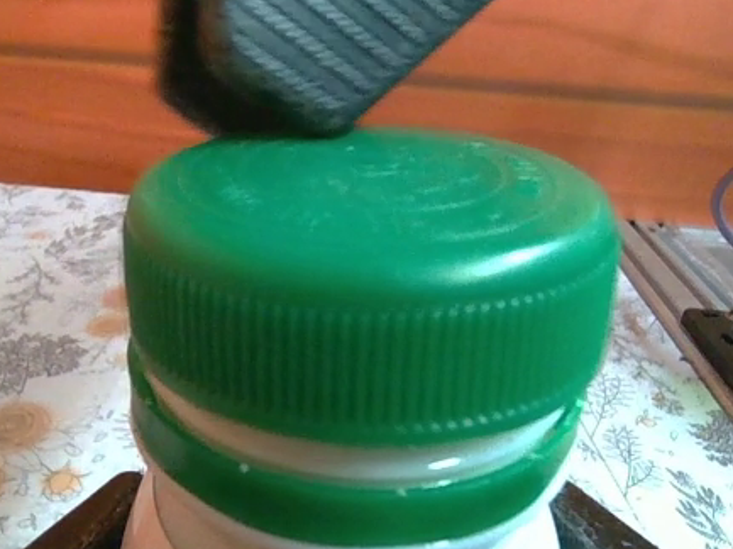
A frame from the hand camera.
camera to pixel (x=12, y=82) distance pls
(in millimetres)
around 646 millimetres
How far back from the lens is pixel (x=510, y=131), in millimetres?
around 652 millimetres
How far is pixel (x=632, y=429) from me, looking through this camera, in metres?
around 0.370 metres
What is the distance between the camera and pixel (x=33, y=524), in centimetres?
around 26.5 centimetres
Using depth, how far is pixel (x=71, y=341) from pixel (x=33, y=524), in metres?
around 0.148 metres
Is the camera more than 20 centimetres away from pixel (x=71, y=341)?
yes
